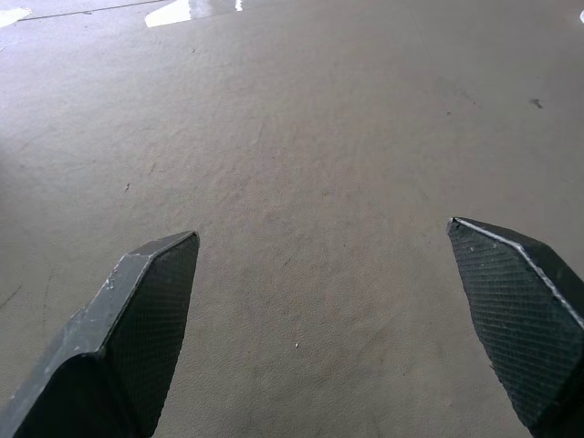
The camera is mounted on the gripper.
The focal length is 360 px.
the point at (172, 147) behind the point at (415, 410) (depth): 2.6 in.
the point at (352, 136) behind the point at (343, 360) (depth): 2.5 in.
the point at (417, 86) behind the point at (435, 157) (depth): 1.5 in.
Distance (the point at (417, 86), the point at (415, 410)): 6.6 in.
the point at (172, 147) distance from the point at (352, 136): 3.4 in.
